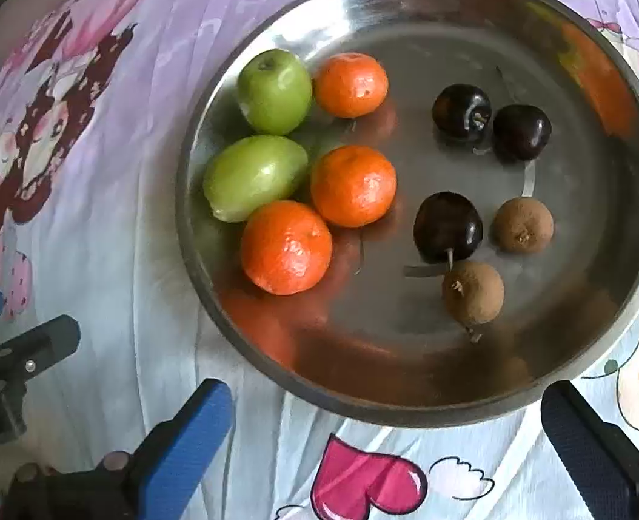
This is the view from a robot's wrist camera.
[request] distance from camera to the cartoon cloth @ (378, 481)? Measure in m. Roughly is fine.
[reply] 0.15 metres.
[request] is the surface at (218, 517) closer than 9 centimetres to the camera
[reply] No.
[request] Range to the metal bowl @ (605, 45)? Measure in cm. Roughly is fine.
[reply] 12 centimetres.
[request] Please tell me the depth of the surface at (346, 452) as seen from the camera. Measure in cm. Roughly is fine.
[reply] 15 centimetres.
